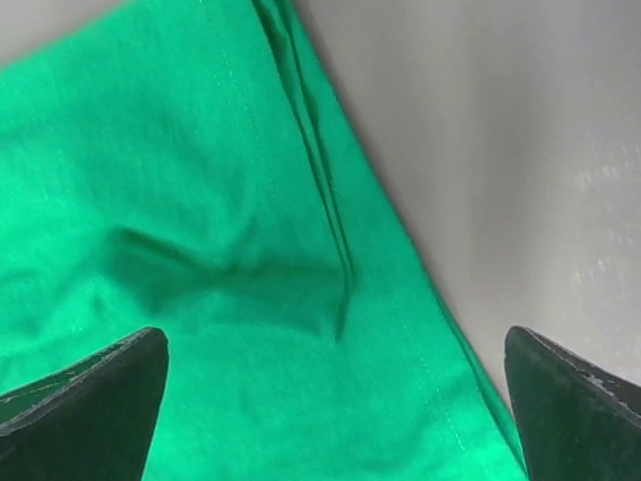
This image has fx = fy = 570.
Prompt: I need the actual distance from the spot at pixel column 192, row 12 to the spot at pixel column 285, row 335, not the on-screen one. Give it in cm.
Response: 11.3 centimetres

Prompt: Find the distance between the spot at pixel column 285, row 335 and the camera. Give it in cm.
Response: 20.6 centimetres

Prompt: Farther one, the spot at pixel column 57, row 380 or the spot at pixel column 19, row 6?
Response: The spot at pixel column 19, row 6

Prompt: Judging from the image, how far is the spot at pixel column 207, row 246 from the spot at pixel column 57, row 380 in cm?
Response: 10.2 centimetres

